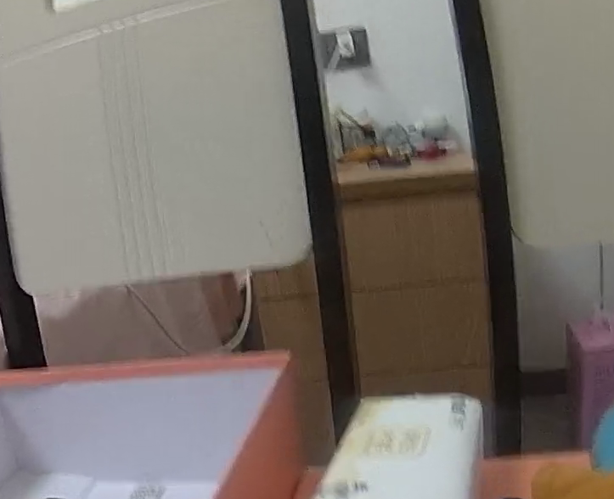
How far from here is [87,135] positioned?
0.537 meters

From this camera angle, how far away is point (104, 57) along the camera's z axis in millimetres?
526

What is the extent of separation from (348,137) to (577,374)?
2.187 feet

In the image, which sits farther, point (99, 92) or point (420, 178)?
point (420, 178)

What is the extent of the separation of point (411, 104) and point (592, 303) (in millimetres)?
605

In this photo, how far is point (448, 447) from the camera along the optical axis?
34.5 centimetres

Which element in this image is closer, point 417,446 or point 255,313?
point 417,446

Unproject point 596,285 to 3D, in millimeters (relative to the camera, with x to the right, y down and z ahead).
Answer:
(662, 63, 1345)

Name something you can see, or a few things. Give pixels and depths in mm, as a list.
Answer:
- orange lid [504, 477]: 408 mm
- purple carton [610, 371]: 1048 mm
- wooden nightstand [410, 265]: 964 mm
- white tissue pack [406, 477]: 321 mm

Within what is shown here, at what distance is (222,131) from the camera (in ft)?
1.675

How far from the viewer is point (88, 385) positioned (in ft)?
1.722

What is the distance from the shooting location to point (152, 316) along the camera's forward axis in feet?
2.893

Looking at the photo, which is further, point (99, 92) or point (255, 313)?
point (255, 313)

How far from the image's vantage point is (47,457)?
0.546 meters

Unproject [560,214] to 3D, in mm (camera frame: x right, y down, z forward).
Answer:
(192, -32, 458)

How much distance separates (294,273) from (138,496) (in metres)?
0.522

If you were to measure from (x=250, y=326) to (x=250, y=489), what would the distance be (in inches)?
27.45

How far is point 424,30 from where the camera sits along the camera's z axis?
1293 millimetres
